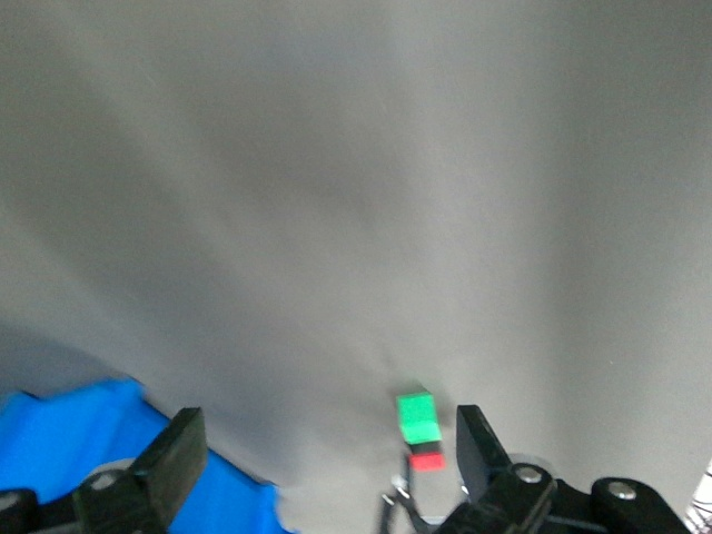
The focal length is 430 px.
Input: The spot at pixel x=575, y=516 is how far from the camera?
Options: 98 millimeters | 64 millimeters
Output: 98 millimeters
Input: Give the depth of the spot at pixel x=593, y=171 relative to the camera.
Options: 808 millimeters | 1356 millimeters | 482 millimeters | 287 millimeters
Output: 287 millimeters
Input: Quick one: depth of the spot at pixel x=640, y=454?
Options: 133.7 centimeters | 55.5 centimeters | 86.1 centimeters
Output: 55.5 centimeters
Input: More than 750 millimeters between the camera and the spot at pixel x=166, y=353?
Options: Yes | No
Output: No
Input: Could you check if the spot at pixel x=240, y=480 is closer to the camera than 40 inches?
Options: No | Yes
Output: Yes
